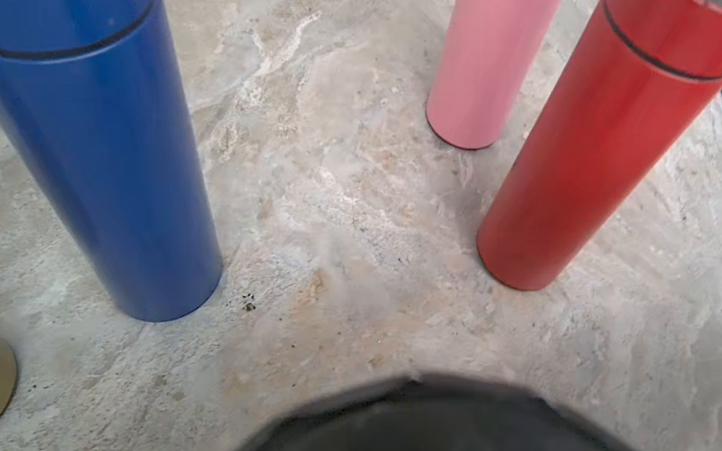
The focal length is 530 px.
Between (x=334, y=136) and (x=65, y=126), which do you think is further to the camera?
(x=334, y=136)

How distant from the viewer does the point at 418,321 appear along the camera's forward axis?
1.111 ft

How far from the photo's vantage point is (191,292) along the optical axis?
0.311m

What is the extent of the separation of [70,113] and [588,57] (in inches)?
7.89

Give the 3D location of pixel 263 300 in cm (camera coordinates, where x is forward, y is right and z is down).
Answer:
(33.7, -5.7, 4.2)

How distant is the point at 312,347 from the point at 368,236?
0.079 metres

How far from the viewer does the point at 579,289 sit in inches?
14.12

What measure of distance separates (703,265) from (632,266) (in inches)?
2.46

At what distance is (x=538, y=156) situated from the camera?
273mm

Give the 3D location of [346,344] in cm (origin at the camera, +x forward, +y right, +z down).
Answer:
(32.8, -0.6, 6.6)

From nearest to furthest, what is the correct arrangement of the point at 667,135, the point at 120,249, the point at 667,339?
the point at 667,135, the point at 120,249, the point at 667,339

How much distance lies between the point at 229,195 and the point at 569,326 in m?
0.244

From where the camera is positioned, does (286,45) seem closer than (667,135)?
No

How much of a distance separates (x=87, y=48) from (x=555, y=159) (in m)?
0.204

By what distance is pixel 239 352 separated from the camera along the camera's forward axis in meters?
0.321

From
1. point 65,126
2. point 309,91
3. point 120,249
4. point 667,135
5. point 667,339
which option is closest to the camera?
point 65,126

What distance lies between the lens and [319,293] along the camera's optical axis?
342 millimetres

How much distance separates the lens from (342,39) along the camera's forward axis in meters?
0.456

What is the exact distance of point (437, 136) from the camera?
16.34 inches

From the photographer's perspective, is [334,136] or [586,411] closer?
[586,411]

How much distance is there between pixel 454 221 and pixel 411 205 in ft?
0.107

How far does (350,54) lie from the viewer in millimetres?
447

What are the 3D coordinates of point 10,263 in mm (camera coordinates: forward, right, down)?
(336, -199, 19)
